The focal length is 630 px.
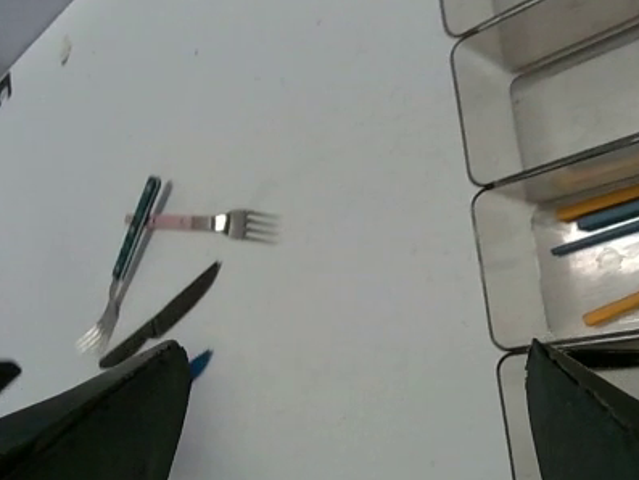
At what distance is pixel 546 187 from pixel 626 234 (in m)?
0.048

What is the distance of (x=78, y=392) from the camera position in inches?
4.40

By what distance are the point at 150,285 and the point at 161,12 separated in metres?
0.261

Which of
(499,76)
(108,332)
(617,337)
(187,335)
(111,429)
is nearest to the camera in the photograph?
(111,429)

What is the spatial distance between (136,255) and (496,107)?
406 millimetres

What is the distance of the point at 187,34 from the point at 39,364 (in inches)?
17.14

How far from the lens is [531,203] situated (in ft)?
1.104

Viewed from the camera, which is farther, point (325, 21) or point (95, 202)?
point (95, 202)

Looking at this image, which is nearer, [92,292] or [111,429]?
[111,429]

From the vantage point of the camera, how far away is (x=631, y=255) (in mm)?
301

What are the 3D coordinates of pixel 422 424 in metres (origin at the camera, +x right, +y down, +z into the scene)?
(0.064, 0.115, 0.383)

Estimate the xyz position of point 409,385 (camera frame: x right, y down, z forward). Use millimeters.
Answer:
(57, 92, 392)

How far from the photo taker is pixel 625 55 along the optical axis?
1.025 ft

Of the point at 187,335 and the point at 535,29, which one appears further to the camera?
the point at 187,335

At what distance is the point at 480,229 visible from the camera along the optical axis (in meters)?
0.299

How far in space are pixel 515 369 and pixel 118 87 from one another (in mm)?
538

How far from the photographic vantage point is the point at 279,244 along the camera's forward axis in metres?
0.489

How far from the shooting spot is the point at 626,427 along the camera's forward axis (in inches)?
3.43

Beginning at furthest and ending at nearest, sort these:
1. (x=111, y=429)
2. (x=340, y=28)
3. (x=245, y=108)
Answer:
1. (x=245, y=108)
2. (x=340, y=28)
3. (x=111, y=429)

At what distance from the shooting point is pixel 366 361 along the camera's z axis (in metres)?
0.419

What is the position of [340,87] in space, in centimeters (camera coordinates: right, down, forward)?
(1.6, -10.8, 45.7)

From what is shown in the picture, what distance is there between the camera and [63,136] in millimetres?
765

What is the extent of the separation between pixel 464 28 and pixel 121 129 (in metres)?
0.438
